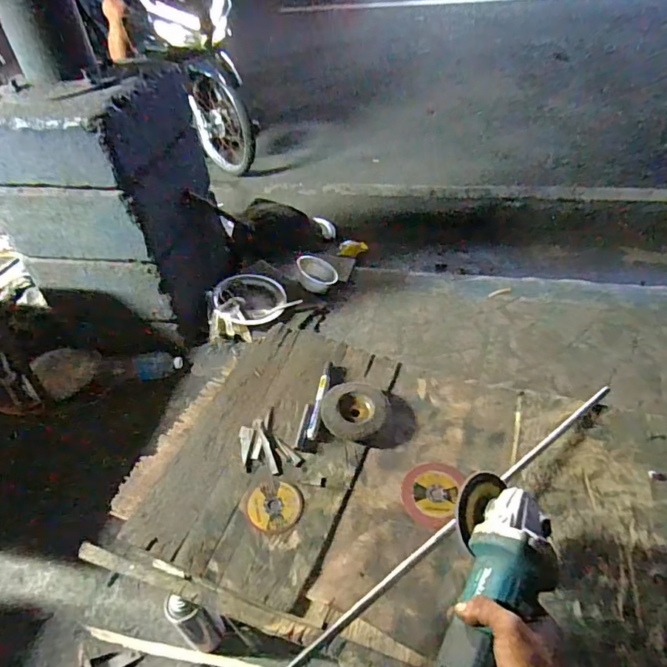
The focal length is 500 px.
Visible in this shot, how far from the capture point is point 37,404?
4.434 feet

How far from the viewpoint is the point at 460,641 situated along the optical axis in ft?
1.49

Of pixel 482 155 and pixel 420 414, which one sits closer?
pixel 420 414

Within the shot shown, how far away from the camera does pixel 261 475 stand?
2.263 ft

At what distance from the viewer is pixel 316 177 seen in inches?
89.94

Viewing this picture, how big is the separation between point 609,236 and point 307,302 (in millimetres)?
1218

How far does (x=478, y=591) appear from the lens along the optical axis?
477mm

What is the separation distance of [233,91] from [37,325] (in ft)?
4.04

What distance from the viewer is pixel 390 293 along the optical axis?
59.35 inches

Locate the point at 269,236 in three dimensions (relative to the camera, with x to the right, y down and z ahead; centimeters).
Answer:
(-22.3, -33.9, 173.7)

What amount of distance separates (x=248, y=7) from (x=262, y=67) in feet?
0.70

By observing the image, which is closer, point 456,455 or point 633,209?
point 456,455

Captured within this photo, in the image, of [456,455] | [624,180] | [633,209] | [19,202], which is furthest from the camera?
[624,180]

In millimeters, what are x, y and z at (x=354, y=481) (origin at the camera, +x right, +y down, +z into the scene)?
(29, 207, 697)

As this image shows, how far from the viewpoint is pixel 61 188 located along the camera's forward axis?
3.683 ft

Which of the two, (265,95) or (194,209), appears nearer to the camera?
(194,209)

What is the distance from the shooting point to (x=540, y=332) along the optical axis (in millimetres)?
1385

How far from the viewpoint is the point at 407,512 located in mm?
665

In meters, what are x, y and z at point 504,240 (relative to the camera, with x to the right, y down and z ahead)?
(0.699, -0.379, 2.034)

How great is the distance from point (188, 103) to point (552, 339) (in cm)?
169.8

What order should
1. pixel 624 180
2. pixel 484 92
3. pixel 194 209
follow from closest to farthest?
pixel 194 209 < pixel 624 180 < pixel 484 92

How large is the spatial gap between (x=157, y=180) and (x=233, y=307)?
14.73 inches

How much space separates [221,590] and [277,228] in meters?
1.34
